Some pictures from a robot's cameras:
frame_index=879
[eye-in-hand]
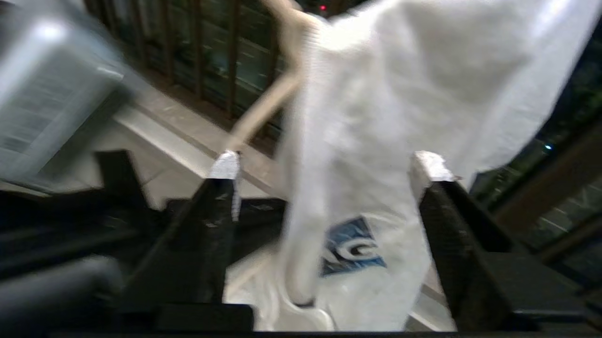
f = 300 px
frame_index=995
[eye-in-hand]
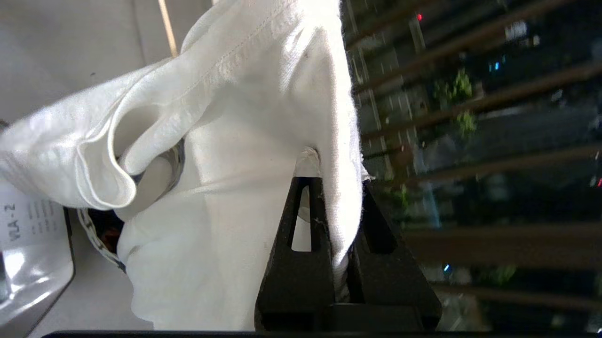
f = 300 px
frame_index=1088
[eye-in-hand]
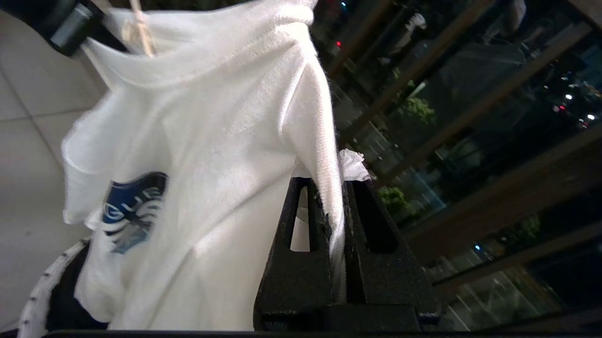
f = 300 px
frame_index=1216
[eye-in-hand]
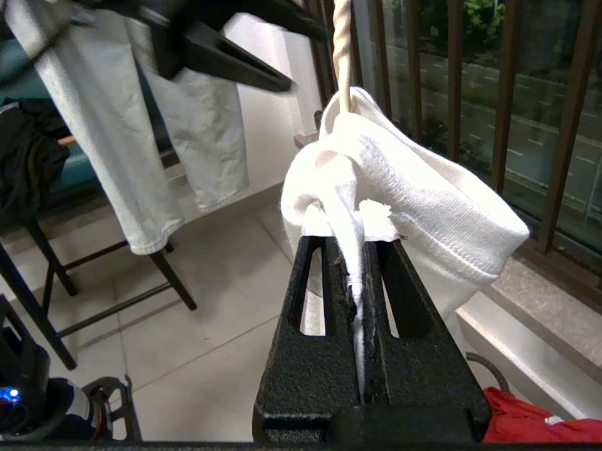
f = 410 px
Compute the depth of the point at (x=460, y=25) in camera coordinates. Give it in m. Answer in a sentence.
It's about 0.767 meters away.

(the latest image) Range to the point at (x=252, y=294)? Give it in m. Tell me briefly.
Approximately 1.350 meters.

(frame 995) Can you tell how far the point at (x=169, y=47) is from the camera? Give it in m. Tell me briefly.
Approximately 1.045 meters.

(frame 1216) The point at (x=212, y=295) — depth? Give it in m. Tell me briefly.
1.392 meters, roughly.

